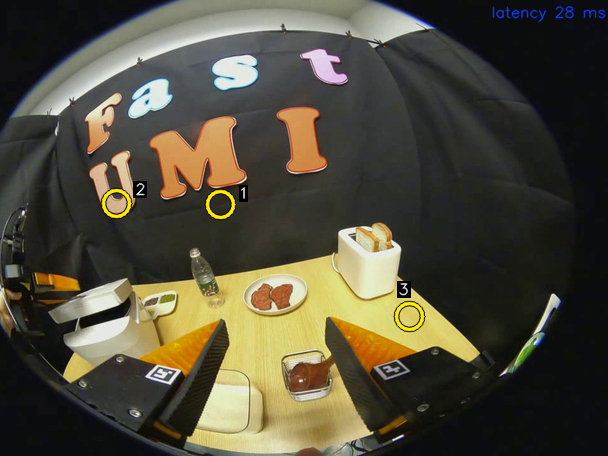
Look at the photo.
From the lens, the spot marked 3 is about 396 mm away.
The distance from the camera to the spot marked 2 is 588 mm.
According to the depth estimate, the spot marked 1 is 697 mm from the camera.
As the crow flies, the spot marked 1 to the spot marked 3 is 730 mm.
